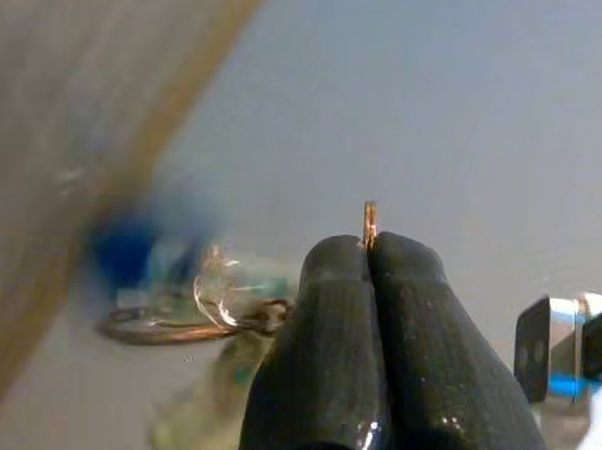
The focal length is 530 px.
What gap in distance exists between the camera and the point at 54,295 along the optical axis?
84.3cm

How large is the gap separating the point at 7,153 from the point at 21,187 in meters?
0.054

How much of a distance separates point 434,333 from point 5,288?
918mm

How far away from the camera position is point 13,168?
82.2cm

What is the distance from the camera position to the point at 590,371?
163 mm

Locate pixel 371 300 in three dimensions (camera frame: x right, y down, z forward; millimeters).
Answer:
(10, 10, 73)

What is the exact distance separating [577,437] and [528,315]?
0.044m

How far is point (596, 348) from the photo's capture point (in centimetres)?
16.2

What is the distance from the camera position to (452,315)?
0.067 m

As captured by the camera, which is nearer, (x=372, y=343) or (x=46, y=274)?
(x=372, y=343)

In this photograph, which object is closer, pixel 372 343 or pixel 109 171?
pixel 372 343

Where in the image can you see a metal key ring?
[162, 322]

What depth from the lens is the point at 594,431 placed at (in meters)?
0.157

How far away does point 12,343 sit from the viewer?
861 millimetres

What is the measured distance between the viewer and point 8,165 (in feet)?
2.697

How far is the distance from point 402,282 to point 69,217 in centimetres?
83.1

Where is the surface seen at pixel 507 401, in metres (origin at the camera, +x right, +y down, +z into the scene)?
(0.023, 0.020, 0.060)
